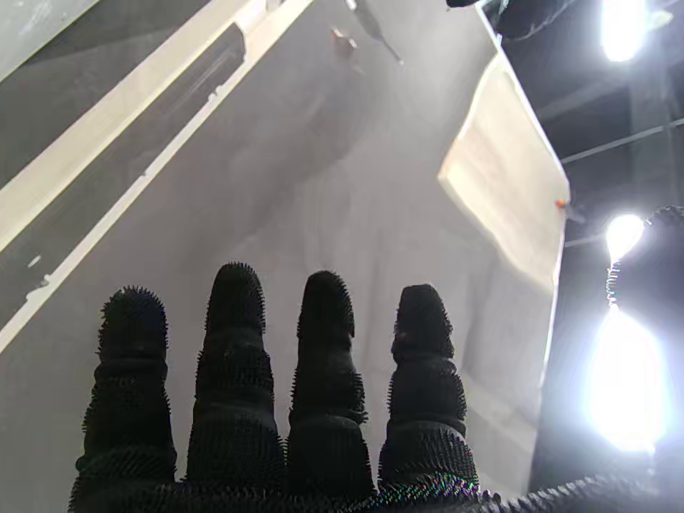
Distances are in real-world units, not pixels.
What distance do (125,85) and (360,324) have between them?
47.7 centimetres

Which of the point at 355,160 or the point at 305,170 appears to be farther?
the point at 355,160

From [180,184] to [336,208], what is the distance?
258 mm

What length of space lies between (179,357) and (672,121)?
10.704 feet

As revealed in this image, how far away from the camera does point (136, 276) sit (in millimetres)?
439

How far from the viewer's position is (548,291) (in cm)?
108.9

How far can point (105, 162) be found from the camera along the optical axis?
431mm

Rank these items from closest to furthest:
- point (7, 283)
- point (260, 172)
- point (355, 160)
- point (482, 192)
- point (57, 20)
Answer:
point (7, 283)
point (57, 20)
point (260, 172)
point (355, 160)
point (482, 192)

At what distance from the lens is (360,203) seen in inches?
27.21

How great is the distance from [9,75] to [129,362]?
459mm

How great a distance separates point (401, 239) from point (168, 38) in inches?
19.37

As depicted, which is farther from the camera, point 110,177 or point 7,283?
point 110,177

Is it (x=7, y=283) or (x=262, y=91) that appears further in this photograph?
(x=262, y=91)

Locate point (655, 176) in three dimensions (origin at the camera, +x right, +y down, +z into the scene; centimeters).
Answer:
(197.9, -50.7, 256.7)

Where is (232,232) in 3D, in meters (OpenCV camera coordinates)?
(-0.150, -0.033, 0.527)

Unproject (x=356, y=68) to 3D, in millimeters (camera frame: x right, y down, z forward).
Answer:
(26, -350, 730)

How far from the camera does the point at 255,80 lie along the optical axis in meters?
0.583

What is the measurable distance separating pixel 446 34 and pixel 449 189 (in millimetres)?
383

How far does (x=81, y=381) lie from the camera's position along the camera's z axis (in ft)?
1.274

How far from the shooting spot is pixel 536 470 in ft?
3.037

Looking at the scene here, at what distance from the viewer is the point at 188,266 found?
482mm

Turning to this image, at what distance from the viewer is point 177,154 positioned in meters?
0.490

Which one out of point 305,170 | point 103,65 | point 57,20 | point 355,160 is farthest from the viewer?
point 355,160
